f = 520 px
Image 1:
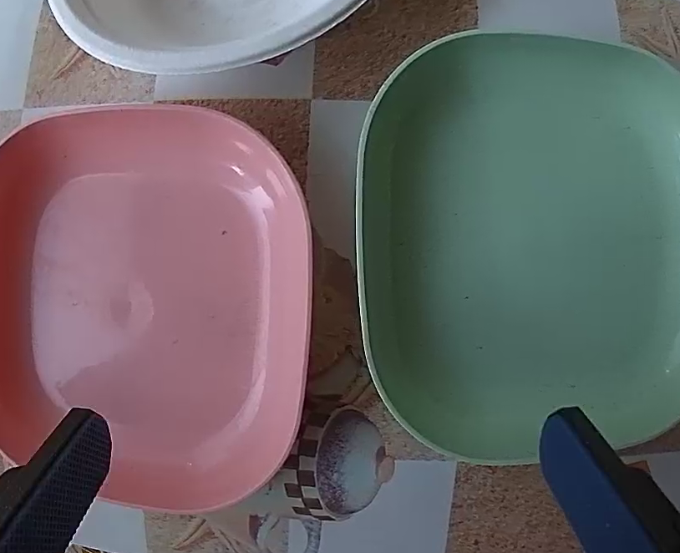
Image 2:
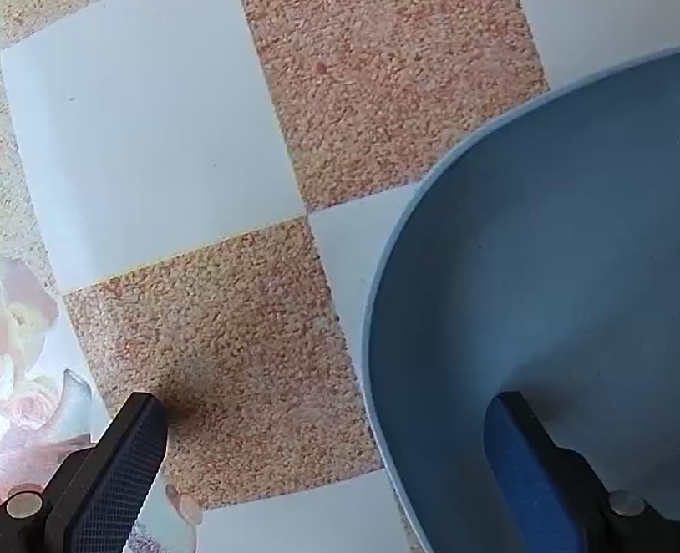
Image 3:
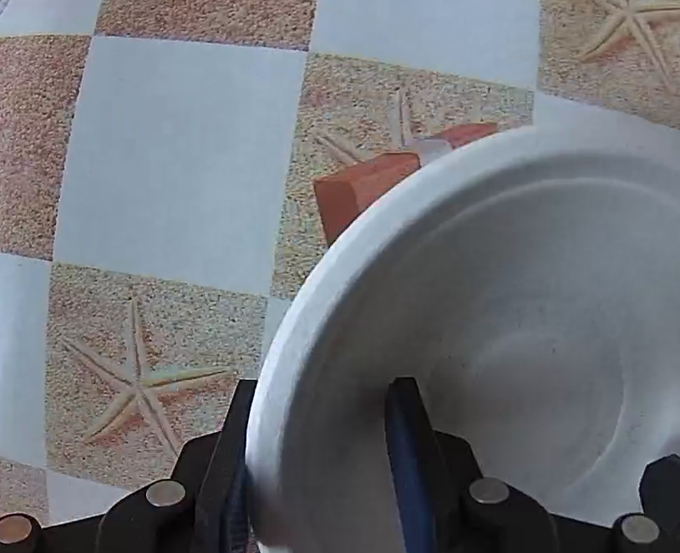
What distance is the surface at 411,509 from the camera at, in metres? ~0.08 meters.
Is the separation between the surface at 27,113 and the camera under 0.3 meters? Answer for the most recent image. Yep.
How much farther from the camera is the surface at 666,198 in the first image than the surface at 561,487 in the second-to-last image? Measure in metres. 0.07 meters.
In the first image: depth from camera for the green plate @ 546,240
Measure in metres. ~0.15 meters.
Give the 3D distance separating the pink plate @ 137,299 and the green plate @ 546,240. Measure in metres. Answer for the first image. ~0.14 meters.
